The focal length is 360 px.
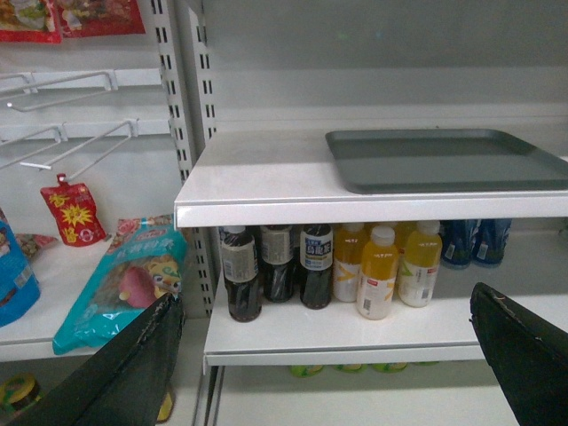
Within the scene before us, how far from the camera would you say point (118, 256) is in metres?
0.75

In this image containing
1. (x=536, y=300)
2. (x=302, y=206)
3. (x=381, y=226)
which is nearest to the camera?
(x=302, y=206)

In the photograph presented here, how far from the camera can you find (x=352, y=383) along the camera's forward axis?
0.86m

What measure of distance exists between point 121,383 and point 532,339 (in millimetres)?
87

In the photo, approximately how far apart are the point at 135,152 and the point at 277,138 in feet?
1.08

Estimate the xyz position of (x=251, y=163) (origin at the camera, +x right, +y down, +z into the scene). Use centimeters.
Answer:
(-6.6, -9.6, 61.7)

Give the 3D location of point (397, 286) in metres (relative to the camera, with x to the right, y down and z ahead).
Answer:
(0.224, 0.141, 0.746)

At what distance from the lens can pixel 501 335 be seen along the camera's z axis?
8.7 centimetres

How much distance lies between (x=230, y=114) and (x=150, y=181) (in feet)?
0.83

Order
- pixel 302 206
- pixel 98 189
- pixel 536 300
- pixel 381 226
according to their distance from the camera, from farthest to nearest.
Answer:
1. pixel 98 189
2. pixel 536 300
3. pixel 381 226
4. pixel 302 206

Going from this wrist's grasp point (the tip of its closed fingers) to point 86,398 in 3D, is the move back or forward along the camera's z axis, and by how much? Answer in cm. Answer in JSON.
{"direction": "back", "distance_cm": 3.8}

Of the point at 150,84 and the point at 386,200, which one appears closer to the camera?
the point at 386,200

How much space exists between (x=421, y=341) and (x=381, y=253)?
0.18m

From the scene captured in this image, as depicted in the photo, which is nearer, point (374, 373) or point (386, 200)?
point (386, 200)

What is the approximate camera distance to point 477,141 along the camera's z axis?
0.69m

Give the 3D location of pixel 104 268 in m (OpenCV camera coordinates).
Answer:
(-0.381, 0.101, 0.731)

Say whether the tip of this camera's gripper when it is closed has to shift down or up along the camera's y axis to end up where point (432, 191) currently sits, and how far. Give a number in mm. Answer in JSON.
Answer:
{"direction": "up", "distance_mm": 62}

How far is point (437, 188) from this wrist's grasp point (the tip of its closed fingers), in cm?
44.6

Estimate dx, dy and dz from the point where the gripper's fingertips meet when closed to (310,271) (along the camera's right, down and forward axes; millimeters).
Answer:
(29, 76, 578)

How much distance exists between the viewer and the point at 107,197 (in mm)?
855

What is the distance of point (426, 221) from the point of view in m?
0.65

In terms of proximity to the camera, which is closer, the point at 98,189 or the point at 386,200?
the point at 386,200

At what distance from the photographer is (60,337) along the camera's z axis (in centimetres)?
58.2

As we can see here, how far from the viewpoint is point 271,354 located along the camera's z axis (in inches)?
25.15

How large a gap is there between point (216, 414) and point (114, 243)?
0.46 m

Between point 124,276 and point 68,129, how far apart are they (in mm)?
351

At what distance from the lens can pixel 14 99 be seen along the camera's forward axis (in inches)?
28.66
